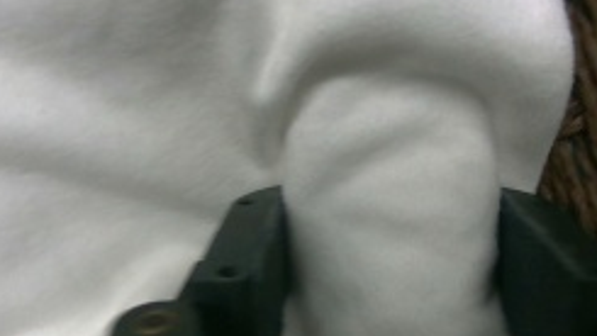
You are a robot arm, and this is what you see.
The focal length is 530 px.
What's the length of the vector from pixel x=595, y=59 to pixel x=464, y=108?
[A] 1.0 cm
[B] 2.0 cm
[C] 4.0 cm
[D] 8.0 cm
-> [C]
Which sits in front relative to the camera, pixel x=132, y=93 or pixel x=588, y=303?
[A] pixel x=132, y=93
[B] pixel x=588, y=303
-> [B]
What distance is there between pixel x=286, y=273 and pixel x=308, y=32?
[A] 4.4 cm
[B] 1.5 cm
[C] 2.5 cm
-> [A]
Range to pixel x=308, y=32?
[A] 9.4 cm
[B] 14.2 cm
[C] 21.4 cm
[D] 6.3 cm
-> [A]
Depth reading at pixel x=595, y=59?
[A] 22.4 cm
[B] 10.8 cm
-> [B]
